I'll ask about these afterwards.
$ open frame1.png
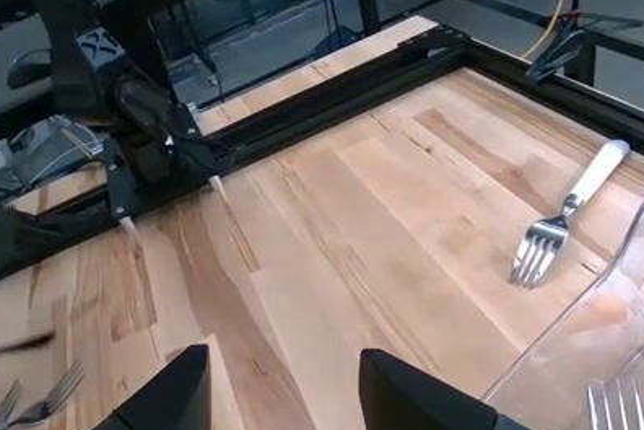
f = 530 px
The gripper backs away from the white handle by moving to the left.
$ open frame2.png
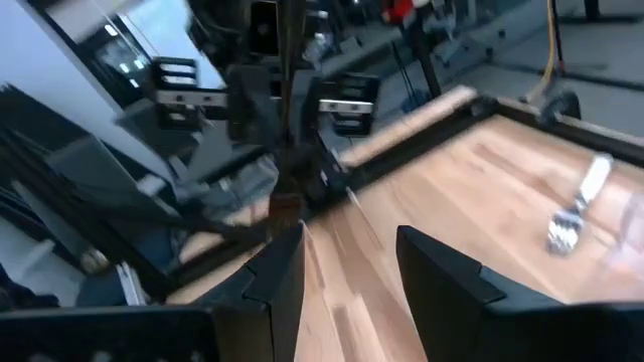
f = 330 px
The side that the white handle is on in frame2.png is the right.
